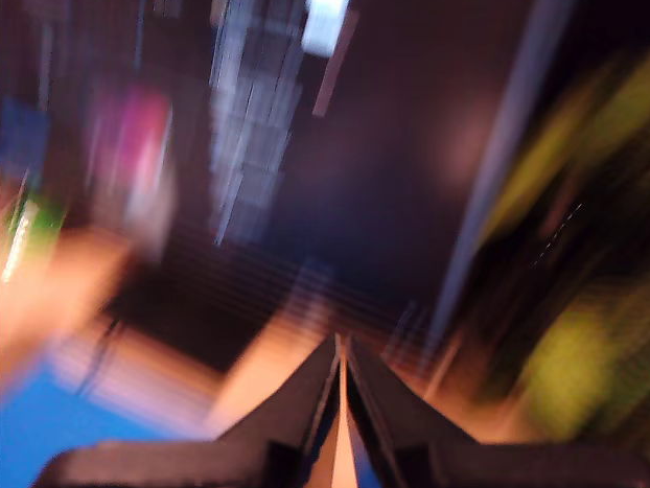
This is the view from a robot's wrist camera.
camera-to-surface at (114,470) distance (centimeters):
5.4
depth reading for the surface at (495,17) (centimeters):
25.5
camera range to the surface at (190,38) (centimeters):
32.0
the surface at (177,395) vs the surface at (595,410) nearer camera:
surface at (595,410)
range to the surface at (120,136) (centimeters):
38.2
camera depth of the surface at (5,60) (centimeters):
38.9
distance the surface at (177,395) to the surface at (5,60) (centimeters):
33.7
